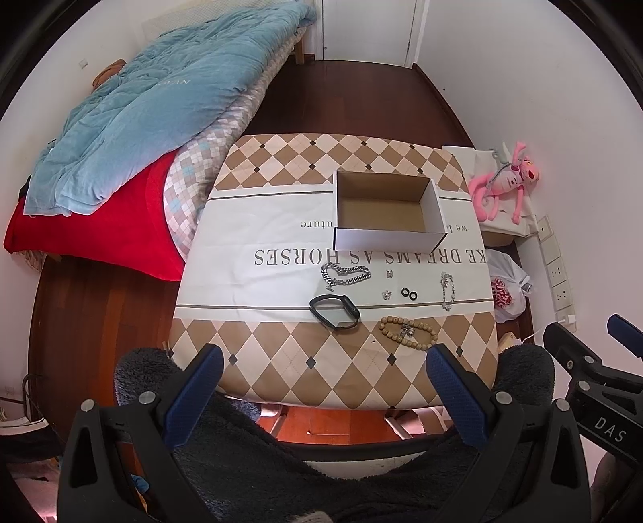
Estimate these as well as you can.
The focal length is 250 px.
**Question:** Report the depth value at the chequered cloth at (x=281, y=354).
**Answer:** The camera is 350 mm from the chequered cloth at (x=281, y=354).

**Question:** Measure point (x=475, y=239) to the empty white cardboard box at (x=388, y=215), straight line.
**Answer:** I'd say 189 mm.

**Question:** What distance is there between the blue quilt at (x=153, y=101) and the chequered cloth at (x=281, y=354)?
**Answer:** ~644 mm

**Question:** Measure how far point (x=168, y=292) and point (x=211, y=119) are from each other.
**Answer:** Best guess: 663 mm.

